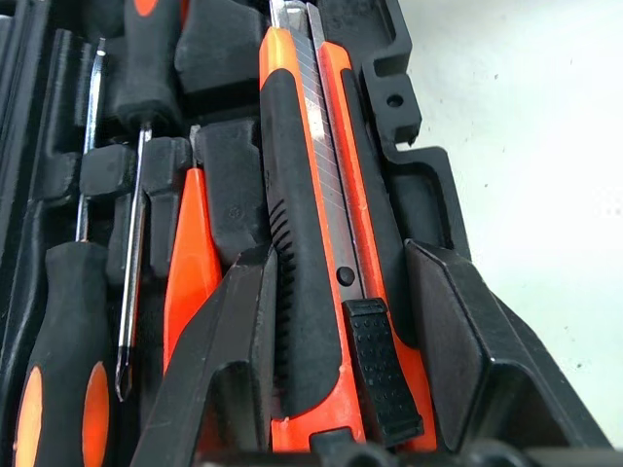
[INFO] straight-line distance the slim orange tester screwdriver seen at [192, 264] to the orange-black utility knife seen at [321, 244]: 0.038 m
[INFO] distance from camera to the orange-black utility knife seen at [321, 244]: 0.091 m
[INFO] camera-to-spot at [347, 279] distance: 0.095 m
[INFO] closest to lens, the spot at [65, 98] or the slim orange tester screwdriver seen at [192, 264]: The slim orange tester screwdriver seen at [192, 264]
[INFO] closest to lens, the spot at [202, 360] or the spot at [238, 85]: The spot at [202, 360]
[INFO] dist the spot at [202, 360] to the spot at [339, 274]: 0.043 m
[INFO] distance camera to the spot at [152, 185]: 0.116 m
